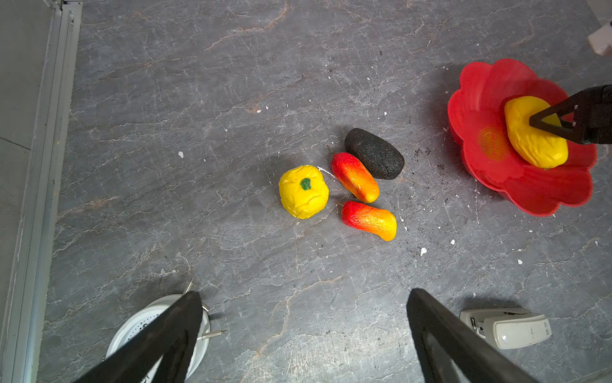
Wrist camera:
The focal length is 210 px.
What distance separates the spot at pixel (57, 131) from the camera? In centimetres, please. Answer in JSON. Answer: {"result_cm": 29.5}
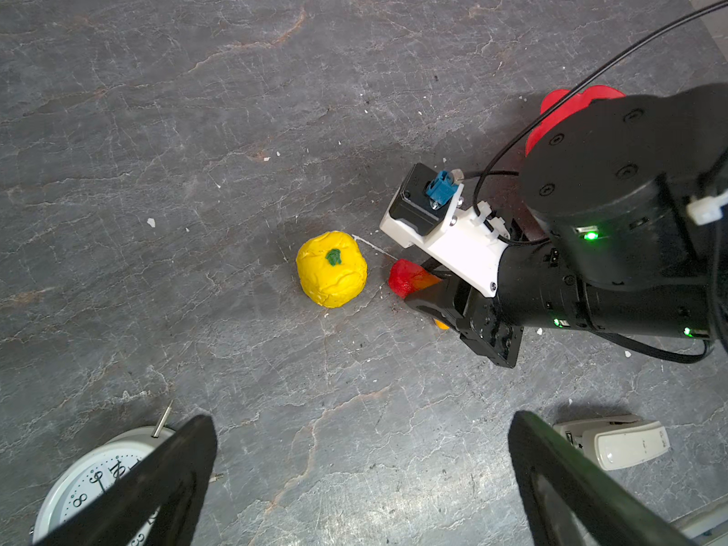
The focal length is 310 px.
What distance separates the spot at pixel (23, 339) from the camera? In centimetres, please. Answer in JSON. Answer: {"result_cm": 26.1}
